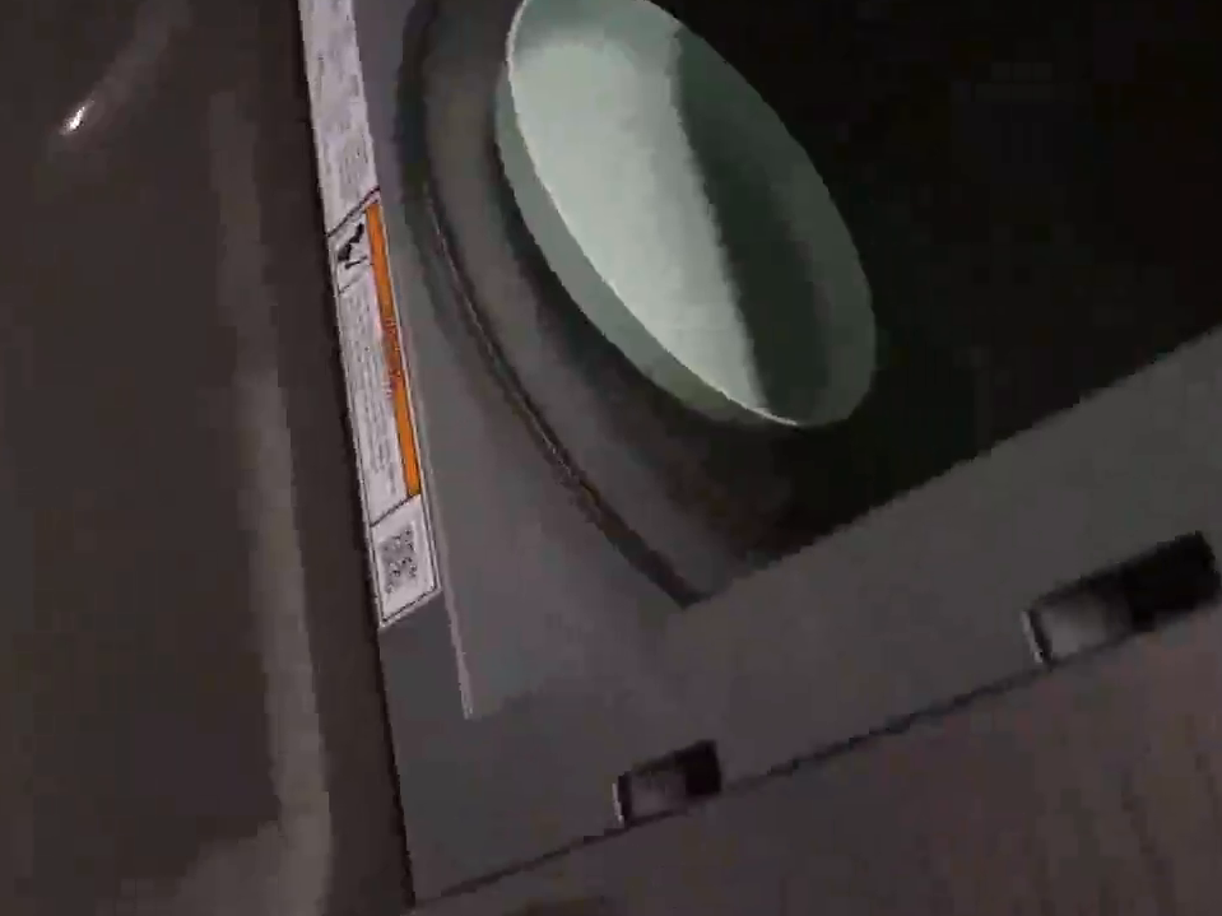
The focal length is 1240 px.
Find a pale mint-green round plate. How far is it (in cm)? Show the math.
Position in the image: (668, 198)
Opposite edges: (516, 13), (844, 416)
Size in the image = sqrt((844 - 516)**2 + (416 - 13)**2) = 520 px
Real size ~ 18.0 cm
Distance = focal length * real size / size in the image = 1240 * 18.0 / 520 = 42.9 cm
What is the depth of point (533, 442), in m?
0.36
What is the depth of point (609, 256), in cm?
40.2
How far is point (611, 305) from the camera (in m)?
0.38
